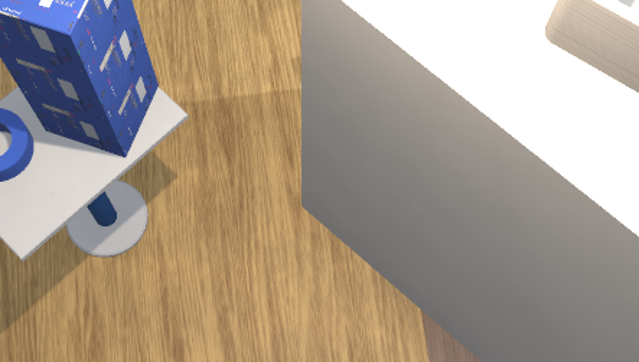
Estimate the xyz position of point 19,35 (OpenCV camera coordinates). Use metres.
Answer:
(-0.193, -0.094, 0.616)

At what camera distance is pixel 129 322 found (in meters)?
0.932

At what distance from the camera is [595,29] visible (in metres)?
0.530

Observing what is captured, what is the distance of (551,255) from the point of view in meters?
0.623

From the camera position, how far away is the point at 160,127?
0.782 metres

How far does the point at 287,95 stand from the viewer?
1025 millimetres

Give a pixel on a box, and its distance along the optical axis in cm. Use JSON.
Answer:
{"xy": [67, 32], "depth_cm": 58.9}

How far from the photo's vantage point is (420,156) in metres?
0.660

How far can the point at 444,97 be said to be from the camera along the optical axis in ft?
1.862

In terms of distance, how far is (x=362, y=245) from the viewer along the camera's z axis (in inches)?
36.39
